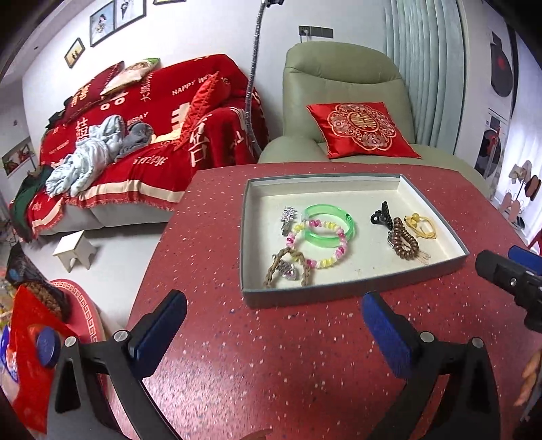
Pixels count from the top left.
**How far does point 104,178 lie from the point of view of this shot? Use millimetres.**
801 mm.

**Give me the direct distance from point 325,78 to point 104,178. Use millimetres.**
1284 mm.

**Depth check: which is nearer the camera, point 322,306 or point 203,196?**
Point 322,306.

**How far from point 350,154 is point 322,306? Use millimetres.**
672 mm.

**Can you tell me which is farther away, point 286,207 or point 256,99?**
Point 256,99.

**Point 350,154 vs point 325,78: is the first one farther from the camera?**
No.

